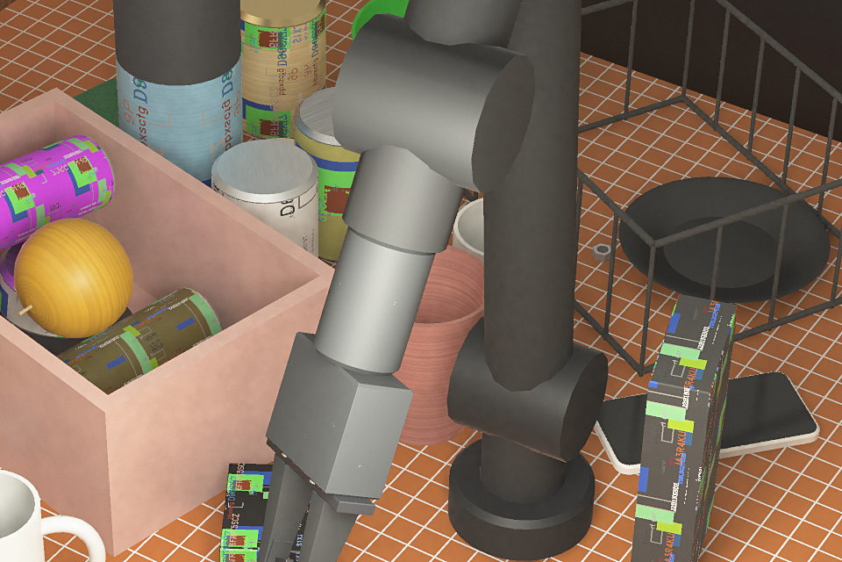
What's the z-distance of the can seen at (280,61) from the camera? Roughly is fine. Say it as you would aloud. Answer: Two hundred centimetres.
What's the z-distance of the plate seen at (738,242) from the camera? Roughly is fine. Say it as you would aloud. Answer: One hundred ninety-five centimetres.
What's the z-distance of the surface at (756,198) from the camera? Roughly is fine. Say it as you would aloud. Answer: One hundred ninety-eight centimetres.
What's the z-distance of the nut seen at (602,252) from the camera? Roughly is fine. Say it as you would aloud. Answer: One hundred ninety-four centimetres.
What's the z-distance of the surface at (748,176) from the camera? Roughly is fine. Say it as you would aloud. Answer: Two hundred three centimetres.
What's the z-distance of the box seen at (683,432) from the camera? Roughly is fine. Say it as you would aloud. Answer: One hundred fifty-seven centimetres.
